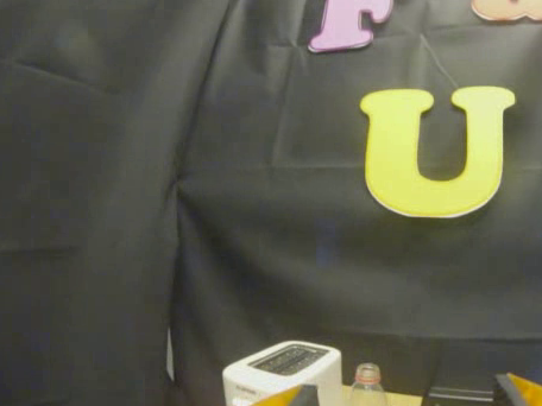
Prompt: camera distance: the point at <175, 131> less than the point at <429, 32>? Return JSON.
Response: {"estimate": false}

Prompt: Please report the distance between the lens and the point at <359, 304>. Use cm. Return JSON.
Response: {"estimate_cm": 78.8}

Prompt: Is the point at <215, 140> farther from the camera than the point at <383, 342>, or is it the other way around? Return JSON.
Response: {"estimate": "point at <215, 140>"}

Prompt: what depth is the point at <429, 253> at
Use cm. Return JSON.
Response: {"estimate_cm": 72.6}

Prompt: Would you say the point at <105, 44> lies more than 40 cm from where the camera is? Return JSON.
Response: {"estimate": true}

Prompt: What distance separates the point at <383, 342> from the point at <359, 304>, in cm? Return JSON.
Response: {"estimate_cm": 11.0}

